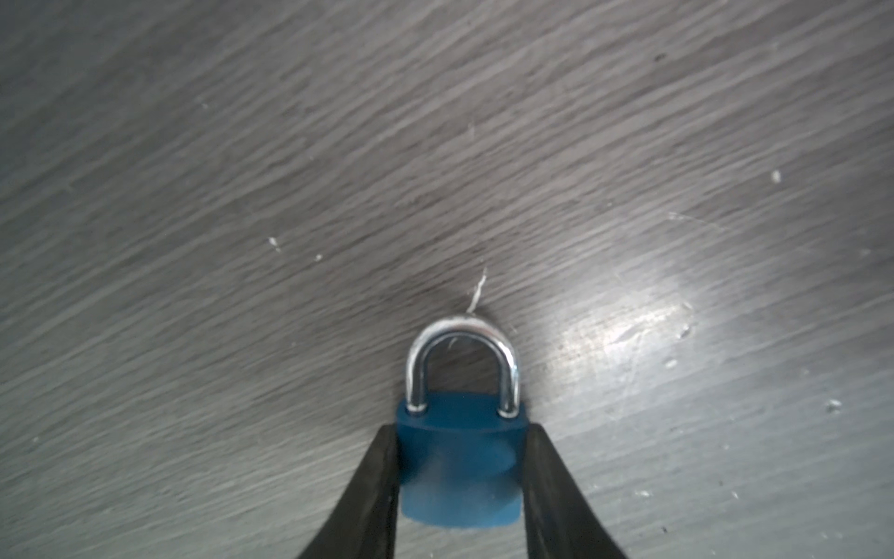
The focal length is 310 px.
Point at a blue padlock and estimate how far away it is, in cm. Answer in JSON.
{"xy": [461, 432], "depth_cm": 8.2}
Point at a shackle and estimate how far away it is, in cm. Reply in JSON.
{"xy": [461, 324], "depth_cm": 8.5}
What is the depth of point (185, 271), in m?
0.090
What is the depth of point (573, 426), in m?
0.100
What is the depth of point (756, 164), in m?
0.076
